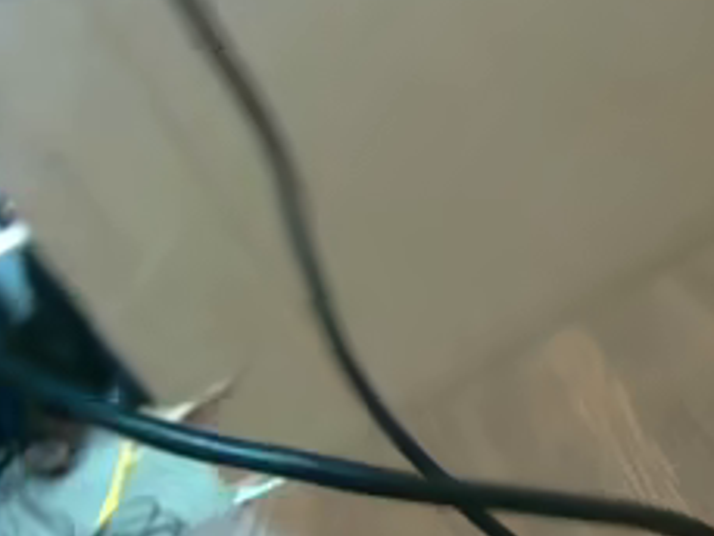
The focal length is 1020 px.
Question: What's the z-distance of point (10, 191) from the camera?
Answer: 87.3 cm or so.

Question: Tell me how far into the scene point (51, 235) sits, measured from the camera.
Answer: About 88.8 cm from the camera.

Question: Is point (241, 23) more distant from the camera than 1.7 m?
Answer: No

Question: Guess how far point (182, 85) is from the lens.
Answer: I'd estimate 85.1 cm.

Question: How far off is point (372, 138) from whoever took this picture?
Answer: Close to 87.2 cm.

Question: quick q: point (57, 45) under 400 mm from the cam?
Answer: No

